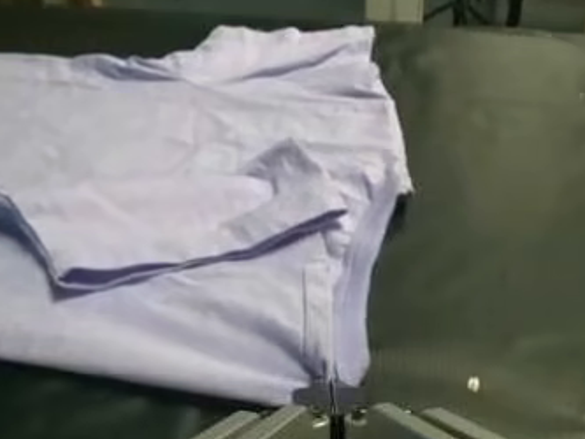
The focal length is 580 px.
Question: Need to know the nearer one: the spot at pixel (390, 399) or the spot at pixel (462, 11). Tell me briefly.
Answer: The spot at pixel (390, 399), by the look of it.

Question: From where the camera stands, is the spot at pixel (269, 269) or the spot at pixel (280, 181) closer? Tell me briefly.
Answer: The spot at pixel (269, 269), I think.

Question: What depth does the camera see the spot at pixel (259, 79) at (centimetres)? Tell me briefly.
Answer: Estimated at 46.7 centimetres.

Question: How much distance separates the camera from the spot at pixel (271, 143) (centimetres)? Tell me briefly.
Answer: The spot at pixel (271, 143) sits about 38.5 centimetres away.

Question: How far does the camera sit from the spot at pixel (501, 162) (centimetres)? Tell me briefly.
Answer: The depth is 36.5 centimetres.

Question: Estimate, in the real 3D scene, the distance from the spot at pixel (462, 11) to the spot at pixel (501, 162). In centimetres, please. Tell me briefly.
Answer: Estimated: 211.7 centimetres.

